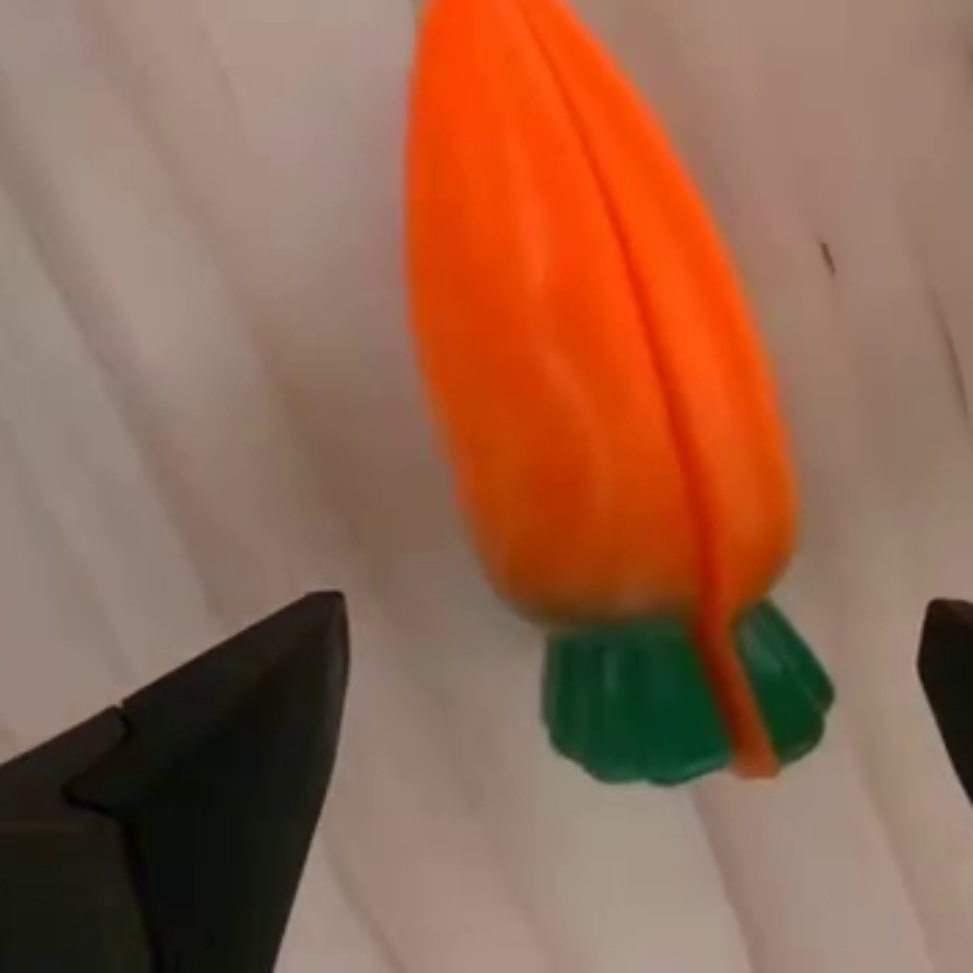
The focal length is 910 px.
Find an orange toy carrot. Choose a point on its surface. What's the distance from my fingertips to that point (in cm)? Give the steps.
Where the fingertips would meet: pixel (628, 638), depth ≈ 10.9 cm
Orange toy carrot: pixel (592, 366), depth ≈ 9.2 cm
Forward = object depth − fingertip depth = 9.2 − 10.9 = -1.7 cm
Right of the fingertips ≈ -0.5 cm
Down from the fingertips ≈ -3.0 cm
Total distance = √(forward² + right² + down²) = √((-1.7)² + (-0.5)² + (-3.0)²) = 3.5 cm
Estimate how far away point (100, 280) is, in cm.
11.9
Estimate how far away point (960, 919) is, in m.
0.145
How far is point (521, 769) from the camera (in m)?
0.137
